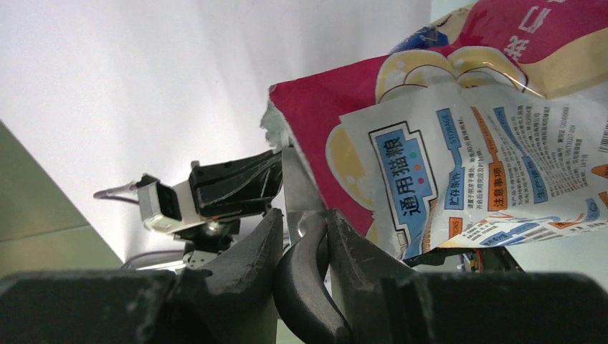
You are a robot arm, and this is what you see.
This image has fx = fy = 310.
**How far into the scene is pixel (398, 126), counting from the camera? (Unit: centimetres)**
18.8 cm

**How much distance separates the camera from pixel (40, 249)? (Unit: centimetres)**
133.8 cm

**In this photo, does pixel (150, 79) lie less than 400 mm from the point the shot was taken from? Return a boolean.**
false

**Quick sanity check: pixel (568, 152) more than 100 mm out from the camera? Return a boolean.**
true

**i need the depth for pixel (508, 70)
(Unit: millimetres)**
188 mm

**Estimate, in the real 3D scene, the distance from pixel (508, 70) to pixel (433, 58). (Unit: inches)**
1.8 in

